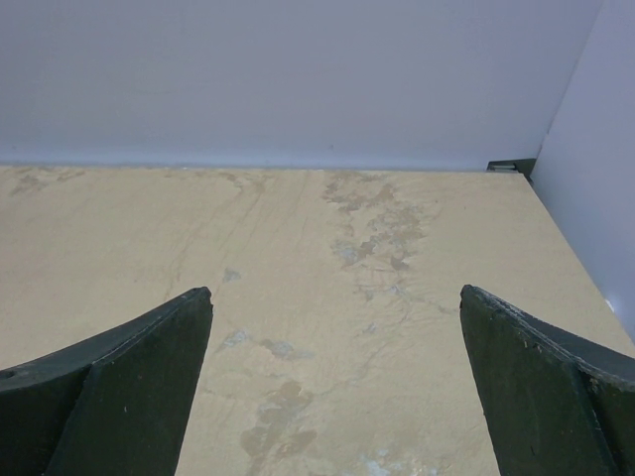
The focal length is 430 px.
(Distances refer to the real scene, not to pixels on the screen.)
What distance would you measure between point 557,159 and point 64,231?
0.558 meters

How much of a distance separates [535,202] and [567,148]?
0.079m

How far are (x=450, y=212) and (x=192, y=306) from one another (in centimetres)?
39.0

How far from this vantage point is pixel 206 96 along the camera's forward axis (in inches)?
20.00

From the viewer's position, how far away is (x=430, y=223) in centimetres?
45.4

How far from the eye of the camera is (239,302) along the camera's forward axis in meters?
0.367

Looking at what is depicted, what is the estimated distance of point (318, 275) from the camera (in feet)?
1.289

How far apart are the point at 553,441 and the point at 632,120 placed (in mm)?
421

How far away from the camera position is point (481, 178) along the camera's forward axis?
522mm

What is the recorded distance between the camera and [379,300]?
0.371m

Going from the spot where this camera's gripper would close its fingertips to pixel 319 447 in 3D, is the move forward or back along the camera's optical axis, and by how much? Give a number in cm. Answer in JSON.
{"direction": "forward", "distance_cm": 12.8}

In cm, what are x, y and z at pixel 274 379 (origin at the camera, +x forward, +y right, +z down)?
(31.3, -3.1, 10.3)

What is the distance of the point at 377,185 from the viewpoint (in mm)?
505

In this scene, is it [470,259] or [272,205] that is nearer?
[470,259]

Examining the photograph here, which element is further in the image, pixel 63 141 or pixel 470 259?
pixel 63 141

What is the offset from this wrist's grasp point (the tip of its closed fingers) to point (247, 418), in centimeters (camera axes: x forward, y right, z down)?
(14.3, -5.2, 9.4)

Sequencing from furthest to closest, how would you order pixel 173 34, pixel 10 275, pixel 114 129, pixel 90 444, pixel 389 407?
1. pixel 114 129
2. pixel 173 34
3. pixel 10 275
4. pixel 389 407
5. pixel 90 444

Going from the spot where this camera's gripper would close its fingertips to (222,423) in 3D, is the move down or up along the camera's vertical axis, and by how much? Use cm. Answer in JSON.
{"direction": "down", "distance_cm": 9.6}

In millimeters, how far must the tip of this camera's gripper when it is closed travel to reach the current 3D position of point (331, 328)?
206

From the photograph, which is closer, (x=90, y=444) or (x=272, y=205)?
(x=90, y=444)

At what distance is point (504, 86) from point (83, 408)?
542 millimetres

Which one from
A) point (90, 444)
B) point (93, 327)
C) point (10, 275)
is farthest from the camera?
point (10, 275)

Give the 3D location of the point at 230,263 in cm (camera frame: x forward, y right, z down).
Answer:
(40.4, -8.0, 2.4)

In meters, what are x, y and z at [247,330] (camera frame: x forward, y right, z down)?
(0.345, -0.055, 0.074)

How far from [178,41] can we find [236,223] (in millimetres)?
208

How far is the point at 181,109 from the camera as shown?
0.517 meters

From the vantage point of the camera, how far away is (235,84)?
49.9cm
